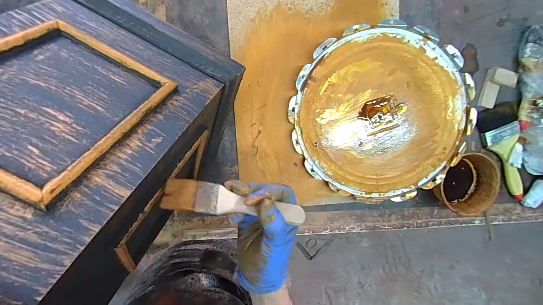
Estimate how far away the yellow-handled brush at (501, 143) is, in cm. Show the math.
Edge pixels: (505, 101), (516, 199)
True size across the view ~ 20.0 cm
Apparent size = sqrt((516 - 505)**2 + (199 - 101)**2) = 99 px
Focal length ~ 240 px
Depth = focal length * true size / apparent size = 240 * 20.0 / 99 = 48.5 cm
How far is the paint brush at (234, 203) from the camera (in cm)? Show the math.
Edge pixels: (163, 192), (304, 210)
True size across the view ~ 14.0 cm
Apparent size = sqrt((304 - 163)**2 + (210 - 192)**2) = 142 px
Depth = focal length * true size / apparent size = 240 * 14.0 / 142 = 23.7 cm
